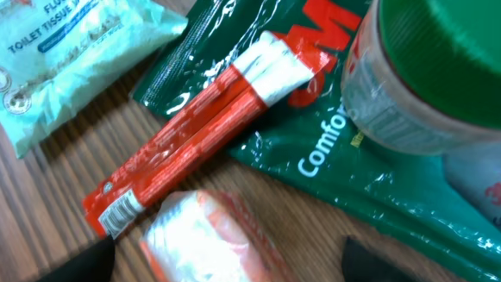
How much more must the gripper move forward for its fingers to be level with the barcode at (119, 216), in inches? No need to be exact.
2 in ahead.
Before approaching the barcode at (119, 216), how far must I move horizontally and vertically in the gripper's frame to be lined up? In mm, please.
It's 58 mm to the left and 25 mm down.
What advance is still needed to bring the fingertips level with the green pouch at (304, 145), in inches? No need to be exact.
2 in.
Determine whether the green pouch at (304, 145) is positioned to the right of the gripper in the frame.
yes
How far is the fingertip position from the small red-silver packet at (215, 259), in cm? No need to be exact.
Estimated at 2 cm.
